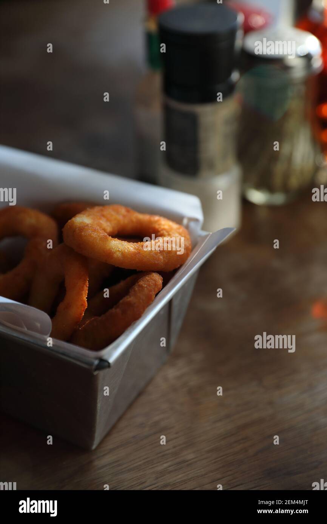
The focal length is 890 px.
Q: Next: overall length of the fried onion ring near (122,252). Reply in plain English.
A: Best guess, 7.3 centimetres.
